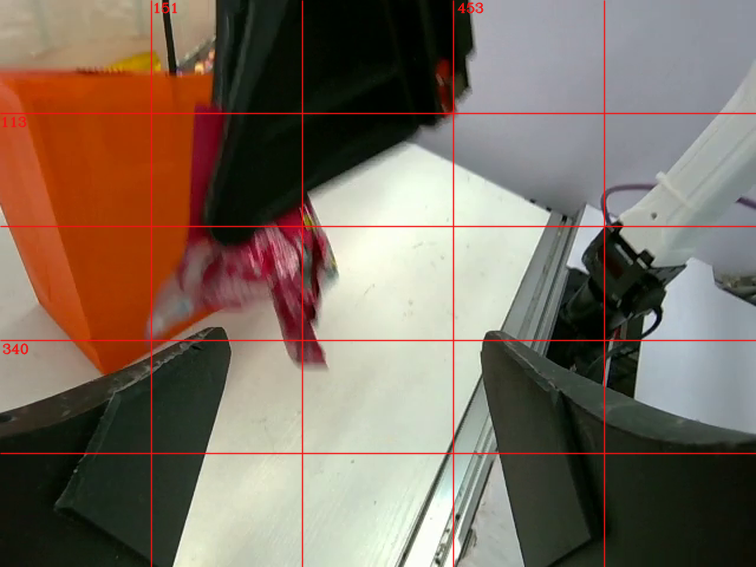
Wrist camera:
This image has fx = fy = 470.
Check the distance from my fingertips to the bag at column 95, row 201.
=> 21.7 centimeters
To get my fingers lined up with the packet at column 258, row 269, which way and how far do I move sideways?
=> left: 3.1 centimeters
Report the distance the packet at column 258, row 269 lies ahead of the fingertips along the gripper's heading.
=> 1.9 centimeters
